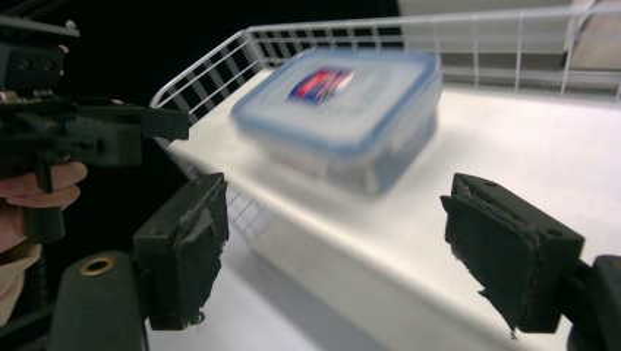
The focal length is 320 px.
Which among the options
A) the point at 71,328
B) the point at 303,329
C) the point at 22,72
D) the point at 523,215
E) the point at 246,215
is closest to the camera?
the point at 71,328

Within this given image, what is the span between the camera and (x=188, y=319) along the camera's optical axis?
7.3 cm

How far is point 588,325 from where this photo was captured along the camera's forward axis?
6.3cm

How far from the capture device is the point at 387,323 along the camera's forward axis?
12.87 inches

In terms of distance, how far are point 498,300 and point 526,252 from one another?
0.060ft

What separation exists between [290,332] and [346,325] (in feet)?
0.212

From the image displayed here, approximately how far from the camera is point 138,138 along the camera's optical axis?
19.2 cm

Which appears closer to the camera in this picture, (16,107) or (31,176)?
(16,107)

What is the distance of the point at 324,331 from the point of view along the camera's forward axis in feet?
1.130

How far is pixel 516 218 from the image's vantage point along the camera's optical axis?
0.074m

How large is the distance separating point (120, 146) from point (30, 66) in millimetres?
121

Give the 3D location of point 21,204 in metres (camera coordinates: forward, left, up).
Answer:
(0.245, 0.224, -0.022)

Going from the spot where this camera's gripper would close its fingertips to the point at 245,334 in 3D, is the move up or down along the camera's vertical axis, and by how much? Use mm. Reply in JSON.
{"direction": "down", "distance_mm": 182}

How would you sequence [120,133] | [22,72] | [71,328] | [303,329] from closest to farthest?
[71,328], [120,133], [22,72], [303,329]

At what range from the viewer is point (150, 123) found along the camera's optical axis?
10.19 inches

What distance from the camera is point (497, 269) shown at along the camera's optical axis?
0.080 meters

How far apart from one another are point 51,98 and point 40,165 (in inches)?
2.29

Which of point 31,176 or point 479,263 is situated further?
point 31,176

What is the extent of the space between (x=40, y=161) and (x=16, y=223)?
91 millimetres

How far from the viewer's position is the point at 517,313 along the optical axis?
2.91 inches

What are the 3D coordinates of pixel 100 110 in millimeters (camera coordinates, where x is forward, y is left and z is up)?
(244, 162, 50)

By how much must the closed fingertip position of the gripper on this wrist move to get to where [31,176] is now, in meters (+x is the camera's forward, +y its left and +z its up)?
(0.119, 0.213, 0.006)

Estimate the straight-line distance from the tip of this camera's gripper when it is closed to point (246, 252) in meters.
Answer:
0.377

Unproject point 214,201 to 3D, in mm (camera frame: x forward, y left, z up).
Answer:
(90, 27, -7)

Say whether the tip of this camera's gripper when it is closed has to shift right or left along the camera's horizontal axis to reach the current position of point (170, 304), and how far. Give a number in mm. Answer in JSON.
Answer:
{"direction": "left", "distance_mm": 40}

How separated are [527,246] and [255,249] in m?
0.418

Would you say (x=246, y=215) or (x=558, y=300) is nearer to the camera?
(x=558, y=300)
